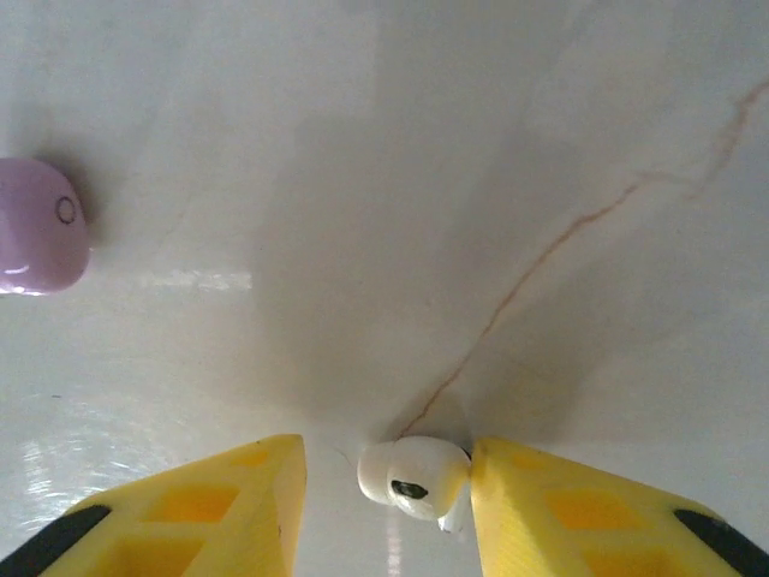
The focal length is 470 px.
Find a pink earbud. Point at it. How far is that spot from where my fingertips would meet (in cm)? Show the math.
Where the fingertips would meet: at (388, 457), depth ≈ 9.4 cm
Pink earbud: at (36, 228), depth ≈ 7.0 cm
Ahead = object depth - fingertip depth = 7.0 - 9.4 = -2.4 cm
Right of the fingertips ≈ -5.3 cm
Down from the fingertips ≈ -4.2 cm
Total distance = sqrt(ahead^2 + right^2 + down^2) = sqrt((-2.4)^2 + (-5.3)^2 + (-4.2)^2) = 7.2 cm
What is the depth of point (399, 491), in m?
0.096
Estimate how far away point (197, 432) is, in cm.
10.7
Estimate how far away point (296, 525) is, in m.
0.087
